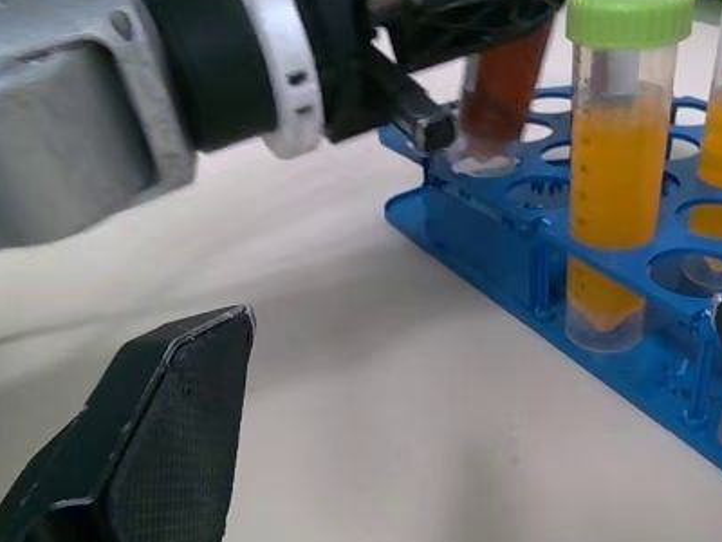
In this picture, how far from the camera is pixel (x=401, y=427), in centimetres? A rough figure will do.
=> Maybe 23 centimetres.
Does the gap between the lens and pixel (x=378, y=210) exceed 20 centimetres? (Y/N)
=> Y
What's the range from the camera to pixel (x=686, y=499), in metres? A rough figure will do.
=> Estimated at 0.19 metres.
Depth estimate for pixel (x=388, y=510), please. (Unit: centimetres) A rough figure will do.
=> Close to 20 centimetres.
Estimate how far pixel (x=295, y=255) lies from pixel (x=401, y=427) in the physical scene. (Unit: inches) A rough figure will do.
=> My estimate is 5 inches.
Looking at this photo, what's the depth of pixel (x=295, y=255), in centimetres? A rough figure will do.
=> 33 centimetres from the camera.
